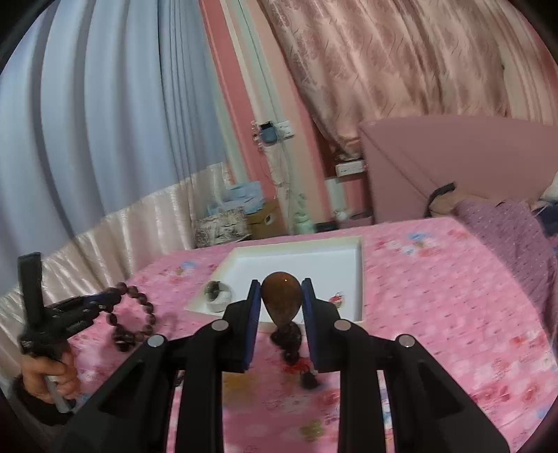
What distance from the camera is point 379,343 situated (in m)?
0.07

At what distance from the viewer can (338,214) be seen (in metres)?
1.13

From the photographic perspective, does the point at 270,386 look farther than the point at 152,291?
No

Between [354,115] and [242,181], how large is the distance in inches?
29.62

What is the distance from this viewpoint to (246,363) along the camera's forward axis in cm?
6.5

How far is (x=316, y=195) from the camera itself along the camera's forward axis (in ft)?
3.92

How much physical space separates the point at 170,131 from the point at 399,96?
108.8 centimetres

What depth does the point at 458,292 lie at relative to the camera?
0.25 meters

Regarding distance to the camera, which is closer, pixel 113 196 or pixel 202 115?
pixel 113 196

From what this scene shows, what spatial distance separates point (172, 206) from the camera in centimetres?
77.2

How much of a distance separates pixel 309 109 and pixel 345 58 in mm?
352

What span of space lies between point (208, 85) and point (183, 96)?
1.032ft

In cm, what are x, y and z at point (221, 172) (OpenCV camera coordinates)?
(-36.0, -35.0, 126.4)

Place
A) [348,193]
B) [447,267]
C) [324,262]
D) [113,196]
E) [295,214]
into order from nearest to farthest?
[447,267] → [324,262] → [113,196] → [348,193] → [295,214]

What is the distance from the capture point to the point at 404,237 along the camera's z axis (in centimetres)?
43.4

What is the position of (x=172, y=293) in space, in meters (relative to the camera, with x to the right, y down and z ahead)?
(-0.277, 0.167, 0.489)

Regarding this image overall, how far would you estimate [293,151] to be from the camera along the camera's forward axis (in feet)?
3.68

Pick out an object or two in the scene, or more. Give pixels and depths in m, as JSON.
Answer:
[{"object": "teardrop pendant", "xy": [282, 299], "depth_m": 0.111}]
